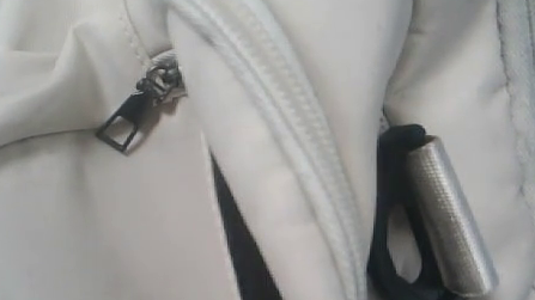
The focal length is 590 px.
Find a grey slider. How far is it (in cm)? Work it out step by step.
Pixel: (468, 273)
Endpoints: (425, 143), (476, 296)
Span in pixels = sqrt((476 - 425)^2 + (296 - 143)^2) = 161 px
Physical span: about 4.0 cm
Depth = focal length * physical span / span in pixels = 590 * 4.0 / 161 = 14.7 cm
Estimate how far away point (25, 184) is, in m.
0.19
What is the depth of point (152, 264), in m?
0.21
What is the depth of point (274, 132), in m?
0.11
